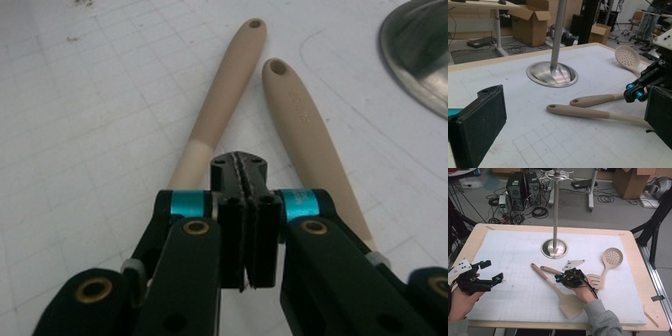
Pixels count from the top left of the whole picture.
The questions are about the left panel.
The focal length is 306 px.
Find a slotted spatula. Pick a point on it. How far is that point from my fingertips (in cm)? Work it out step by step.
Where the fingertips would meet: pixel (229, 185), depth ≈ 11.2 cm
Slotted spatula: pixel (307, 132), depth ≈ 14.7 cm
Ahead = object depth - fingertip depth = 14.7 - 11.2 = 3.5 cm
Right of the fingertips ≈ 4.1 cm
Down from the fingertips ≈ -2.3 cm
Straight-line distance = √(ahead² + right² + down²) = √(3.5² + 4.1² + (-2.3)²) = 5.9 cm
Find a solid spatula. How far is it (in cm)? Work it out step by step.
Position in the image: (223, 90)
Edges: (204, 99), (233, 113)
Size in the image = √((233 - 204)² + (113 - 99)²) = 32 px
Physical size ≈ 1.8 cm
Distance from the camera = focal length · physical size / size in the image = 306 · 1.8 / 32 = 17.2 cm
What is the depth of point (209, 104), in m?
0.166
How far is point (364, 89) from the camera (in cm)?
18.4
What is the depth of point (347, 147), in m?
0.162
